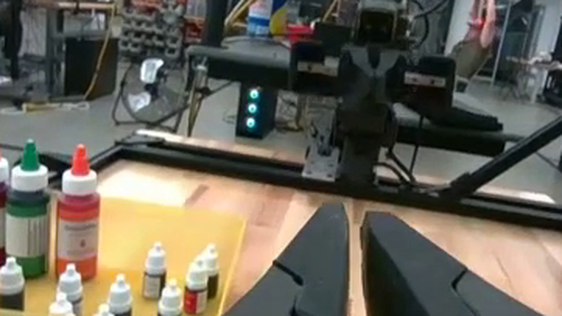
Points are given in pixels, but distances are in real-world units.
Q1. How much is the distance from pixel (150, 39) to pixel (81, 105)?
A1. 37.0 inches

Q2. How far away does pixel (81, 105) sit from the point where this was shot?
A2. 125.5 inches

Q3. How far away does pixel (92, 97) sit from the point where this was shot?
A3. 136.3 inches

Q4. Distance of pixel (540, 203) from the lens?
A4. 27.0 inches

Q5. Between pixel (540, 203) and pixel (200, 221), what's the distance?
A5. 19.3 inches

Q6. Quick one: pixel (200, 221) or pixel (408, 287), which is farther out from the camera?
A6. pixel (200, 221)

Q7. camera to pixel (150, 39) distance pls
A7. 153.2 inches

